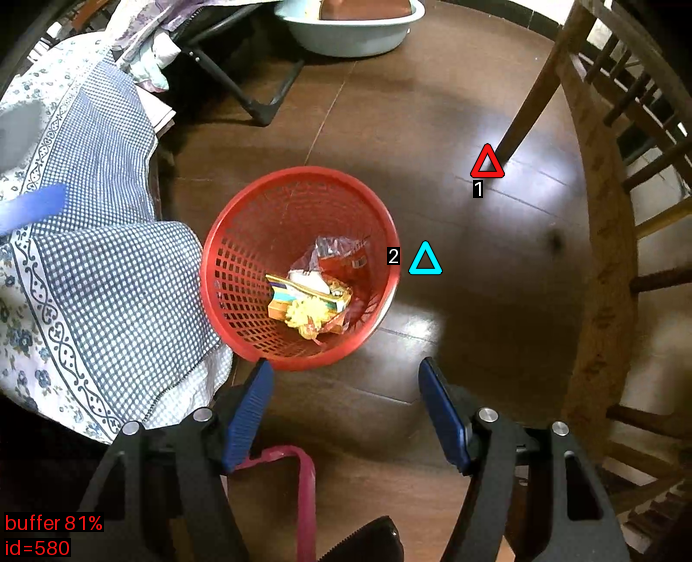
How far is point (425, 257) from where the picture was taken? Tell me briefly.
Roughly 41.8 cm.
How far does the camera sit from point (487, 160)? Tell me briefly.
About 42.8 cm.
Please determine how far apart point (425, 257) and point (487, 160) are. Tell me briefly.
Just about 25.7 cm.
